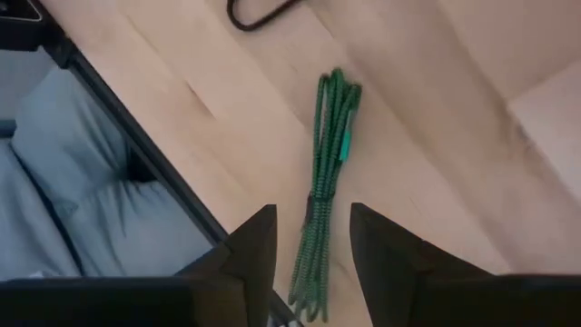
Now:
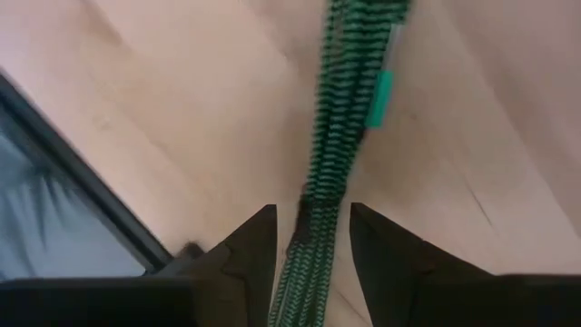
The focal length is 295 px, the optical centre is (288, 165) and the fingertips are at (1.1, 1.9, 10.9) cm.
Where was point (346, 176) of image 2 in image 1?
[333, 185]
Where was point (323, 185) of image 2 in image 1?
[320, 190]
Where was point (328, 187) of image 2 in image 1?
[322, 191]
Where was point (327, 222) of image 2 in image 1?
[324, 211]
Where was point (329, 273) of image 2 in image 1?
[327, 250]
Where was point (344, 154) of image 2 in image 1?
[330, 174]
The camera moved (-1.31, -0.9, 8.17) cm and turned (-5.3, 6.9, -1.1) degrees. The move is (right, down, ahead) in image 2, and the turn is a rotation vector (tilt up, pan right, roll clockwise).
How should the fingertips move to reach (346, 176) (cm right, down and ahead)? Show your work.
In image 1: (333, 185)
Lens distortion: small
Corrected for the turn = (333, 185) rotated by (5.3, -6.9, 1.1) degrees = (297, 158)
Disparity in x = 297 − 346 = -49 px
Pixels from centre = 297 − 288 = 9 px
Depth = (focal length × move right − pixels from centre × move ahead) / disparity = (295 × (-1.31) − 9 × 8.17) / (-49) = (-386.45 − 73.53) / (-49) = -459.98 / (-49) = 9.4 cm
Right of the camera = (x − centre x) × depth / focal length = (346 − 288) × 9.4 / 295 = 1.8 cm
Down from the camera = (y − centre y) × depth / focal length = (176 − 165) × 9.4 / 295 = 0.4 cm
Offset = (right, down, depth) − fingertips = (1.8, 0.4, 9.4) − (1.1, 1.9, 10.9) = (0.7, -1.5, -1.5) cm
Between the fingers? no
